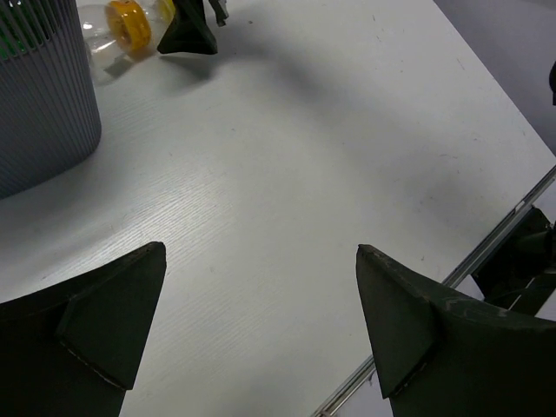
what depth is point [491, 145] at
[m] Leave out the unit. 0.596
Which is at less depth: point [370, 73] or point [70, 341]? point [70, 341]
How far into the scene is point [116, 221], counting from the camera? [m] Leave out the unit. 0.385
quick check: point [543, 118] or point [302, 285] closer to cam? point [302, 285]
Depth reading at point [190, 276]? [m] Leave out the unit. 0.392
